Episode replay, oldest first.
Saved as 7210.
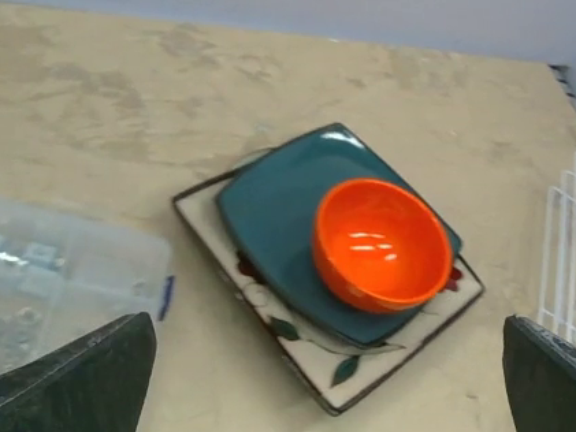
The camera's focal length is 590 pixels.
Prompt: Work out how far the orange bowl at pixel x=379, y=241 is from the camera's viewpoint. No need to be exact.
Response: 19 inches

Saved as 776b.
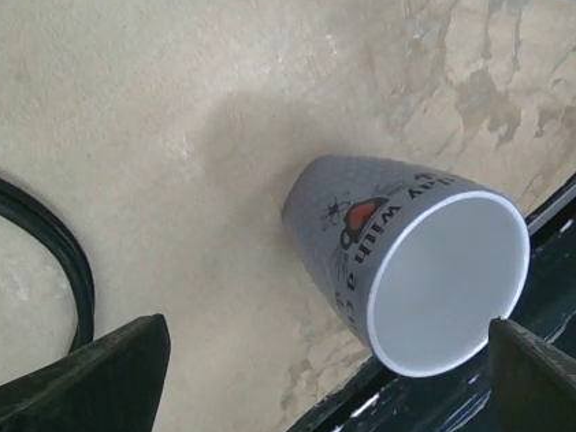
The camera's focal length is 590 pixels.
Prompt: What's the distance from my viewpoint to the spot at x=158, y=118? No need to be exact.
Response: 9 inches

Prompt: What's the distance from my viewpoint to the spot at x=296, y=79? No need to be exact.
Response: 9 inches

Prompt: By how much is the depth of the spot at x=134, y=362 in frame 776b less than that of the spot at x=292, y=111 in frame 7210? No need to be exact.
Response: 20 inches

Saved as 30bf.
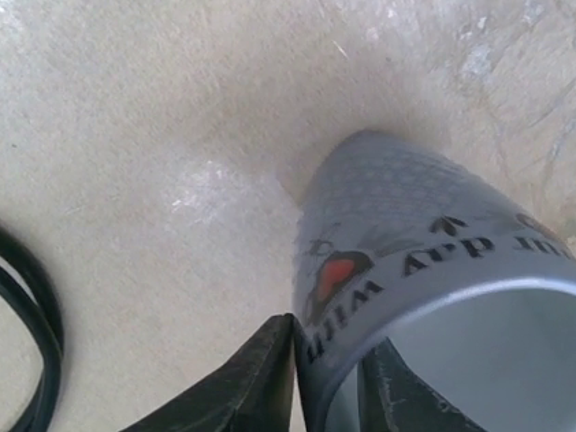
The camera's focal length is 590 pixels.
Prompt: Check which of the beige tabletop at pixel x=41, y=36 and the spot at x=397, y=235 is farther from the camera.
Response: the beige tabletop at pixel x=41, y=36

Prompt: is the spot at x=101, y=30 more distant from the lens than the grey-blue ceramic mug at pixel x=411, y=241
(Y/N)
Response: Y

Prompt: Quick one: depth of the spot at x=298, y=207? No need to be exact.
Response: 7 inches

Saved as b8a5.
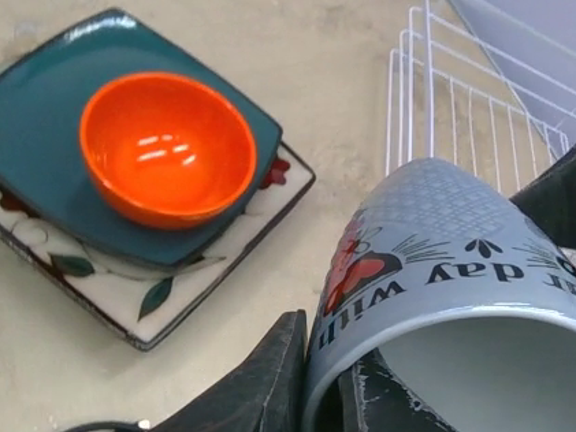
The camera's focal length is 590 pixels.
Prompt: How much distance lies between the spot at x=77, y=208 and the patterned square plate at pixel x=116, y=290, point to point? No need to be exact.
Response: 2 inches

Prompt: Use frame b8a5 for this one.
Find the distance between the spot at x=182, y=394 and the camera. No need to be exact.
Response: 17 inches

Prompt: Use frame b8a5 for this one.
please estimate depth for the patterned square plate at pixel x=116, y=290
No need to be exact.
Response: 16 inches

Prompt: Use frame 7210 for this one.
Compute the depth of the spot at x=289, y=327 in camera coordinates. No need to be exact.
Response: 18 inches

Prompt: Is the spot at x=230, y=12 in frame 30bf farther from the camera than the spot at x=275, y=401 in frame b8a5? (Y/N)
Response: Y

